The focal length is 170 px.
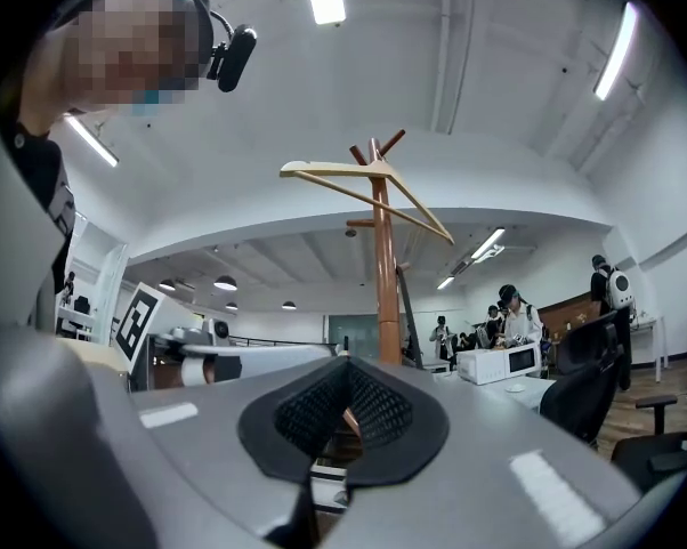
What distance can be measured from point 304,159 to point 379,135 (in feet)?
3.06

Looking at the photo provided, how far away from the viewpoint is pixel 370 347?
6.41 m

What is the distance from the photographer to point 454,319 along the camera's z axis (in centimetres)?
572.9

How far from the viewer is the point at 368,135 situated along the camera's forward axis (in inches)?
67.40

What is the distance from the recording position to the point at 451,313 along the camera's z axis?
5.81 meters

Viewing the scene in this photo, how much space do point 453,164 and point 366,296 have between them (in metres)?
5.68

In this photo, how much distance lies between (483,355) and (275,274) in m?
6.69

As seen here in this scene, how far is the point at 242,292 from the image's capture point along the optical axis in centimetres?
755.7

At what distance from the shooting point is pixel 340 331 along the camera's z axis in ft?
22.23

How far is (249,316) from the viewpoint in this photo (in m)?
7.29

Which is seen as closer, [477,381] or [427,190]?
[477,381]

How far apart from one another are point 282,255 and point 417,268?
4462 millimetres

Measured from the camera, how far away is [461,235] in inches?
140.88

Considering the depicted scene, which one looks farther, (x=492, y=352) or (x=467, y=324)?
(x=467, y=324)

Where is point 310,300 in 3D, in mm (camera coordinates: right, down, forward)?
(-1355, 1091, 7035)

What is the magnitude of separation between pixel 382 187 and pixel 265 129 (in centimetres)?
252.2

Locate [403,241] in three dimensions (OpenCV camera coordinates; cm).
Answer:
(153.3, -85.3, 421.2)

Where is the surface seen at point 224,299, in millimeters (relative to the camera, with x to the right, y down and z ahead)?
(-5253, 1096, 6709)

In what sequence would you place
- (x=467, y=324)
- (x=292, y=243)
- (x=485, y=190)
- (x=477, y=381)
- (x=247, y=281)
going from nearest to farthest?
1. (x=477, y=381)
2. (x=485, y=190)
3. (x=292, y=243)
4. (x=467, y=324)
5. (x=247, y=281)

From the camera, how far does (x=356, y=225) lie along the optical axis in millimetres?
383

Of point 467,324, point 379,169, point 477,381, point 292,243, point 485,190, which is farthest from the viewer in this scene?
point 467,324

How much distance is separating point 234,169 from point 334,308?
18.712ft

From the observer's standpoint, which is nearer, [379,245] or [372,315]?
[379,245]
